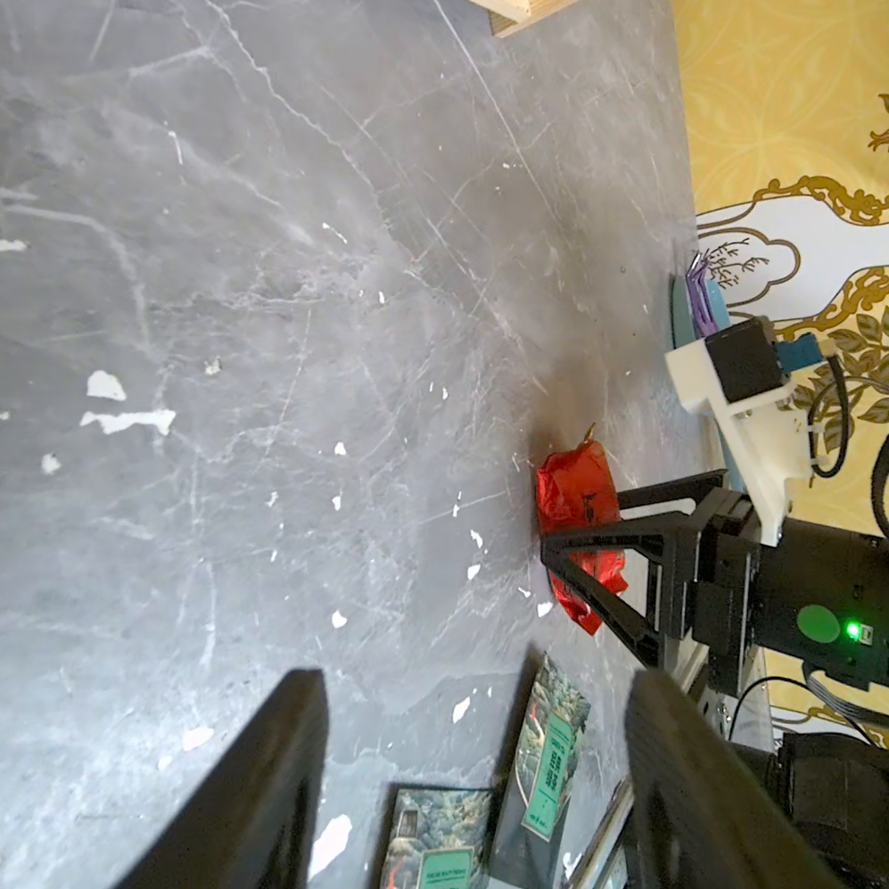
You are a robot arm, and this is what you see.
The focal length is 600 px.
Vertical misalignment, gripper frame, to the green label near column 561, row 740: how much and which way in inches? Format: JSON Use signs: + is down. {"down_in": 8.5}
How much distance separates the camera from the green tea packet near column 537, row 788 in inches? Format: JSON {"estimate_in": 11.4}
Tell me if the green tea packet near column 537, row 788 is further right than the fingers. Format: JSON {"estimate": true}
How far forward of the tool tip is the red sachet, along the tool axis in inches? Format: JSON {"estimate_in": 7.7}
